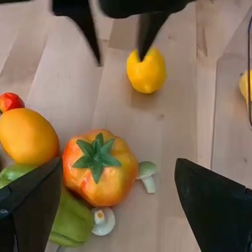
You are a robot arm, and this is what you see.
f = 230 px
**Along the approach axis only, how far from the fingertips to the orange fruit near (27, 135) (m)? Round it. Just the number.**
0.12

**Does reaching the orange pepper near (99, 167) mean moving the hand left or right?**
left

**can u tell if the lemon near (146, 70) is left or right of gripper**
right

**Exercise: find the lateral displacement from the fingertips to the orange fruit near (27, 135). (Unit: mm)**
left: 85

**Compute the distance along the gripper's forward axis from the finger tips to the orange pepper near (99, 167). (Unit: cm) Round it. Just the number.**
9

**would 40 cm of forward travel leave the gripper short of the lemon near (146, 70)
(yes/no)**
No.

